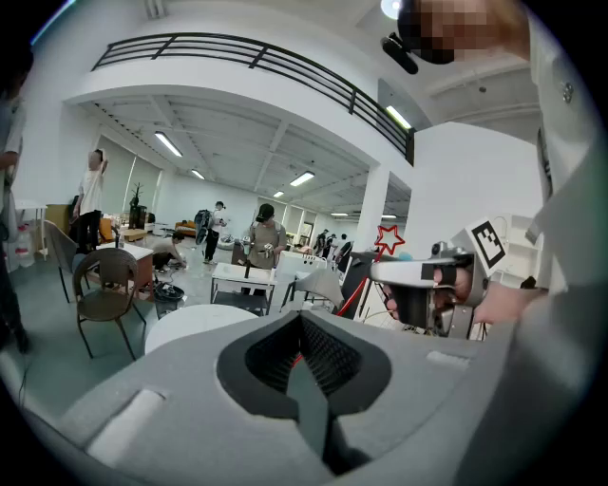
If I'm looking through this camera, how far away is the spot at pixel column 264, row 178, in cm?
~459 cm

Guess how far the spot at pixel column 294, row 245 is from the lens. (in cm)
~498 cm

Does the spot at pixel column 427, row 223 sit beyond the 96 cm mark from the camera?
Yes

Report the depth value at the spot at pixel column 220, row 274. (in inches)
~55 in

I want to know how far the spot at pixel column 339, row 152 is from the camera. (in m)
~2.27 m

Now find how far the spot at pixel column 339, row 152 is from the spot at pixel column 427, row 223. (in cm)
~199 cm

